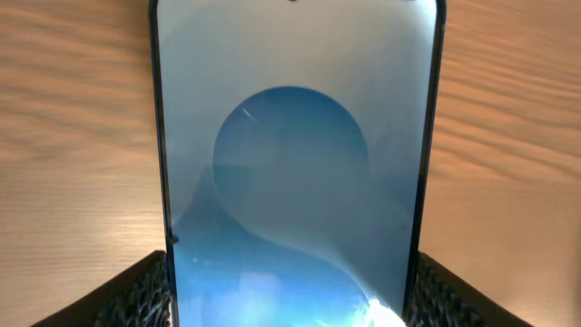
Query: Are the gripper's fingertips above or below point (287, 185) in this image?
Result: Below.
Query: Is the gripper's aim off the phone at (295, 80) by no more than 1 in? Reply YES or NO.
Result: NO.
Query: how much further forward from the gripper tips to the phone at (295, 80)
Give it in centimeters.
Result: 0.9 cm.
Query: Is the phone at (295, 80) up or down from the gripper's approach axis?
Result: Up.
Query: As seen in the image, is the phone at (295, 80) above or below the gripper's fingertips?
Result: Above.
